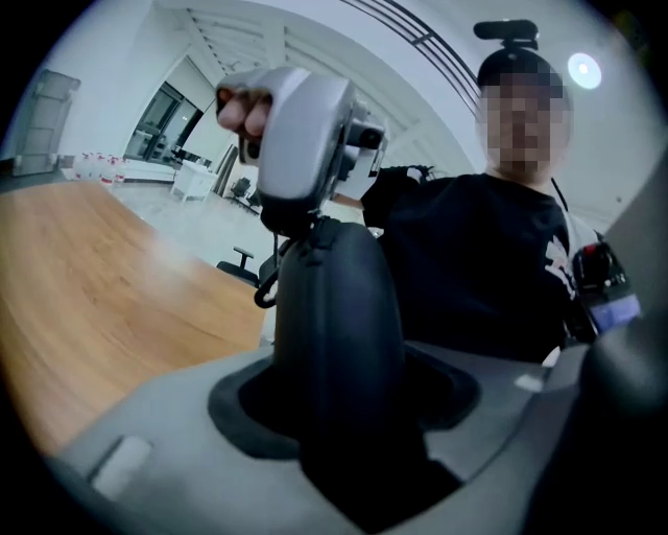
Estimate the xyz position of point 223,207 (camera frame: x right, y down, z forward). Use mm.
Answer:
(-3317, -1605, 3685)

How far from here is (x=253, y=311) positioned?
42.9 cm

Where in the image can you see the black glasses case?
(339, 344)

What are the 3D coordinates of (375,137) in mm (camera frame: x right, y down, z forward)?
(29, -109, 112)

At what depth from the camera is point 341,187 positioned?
0.16 m

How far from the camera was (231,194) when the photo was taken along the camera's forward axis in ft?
14.38

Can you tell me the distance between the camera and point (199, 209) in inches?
107.84

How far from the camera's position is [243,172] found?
14.493ft

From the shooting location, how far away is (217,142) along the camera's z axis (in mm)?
3125

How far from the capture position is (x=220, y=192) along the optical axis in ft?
13.50

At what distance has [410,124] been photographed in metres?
1.27
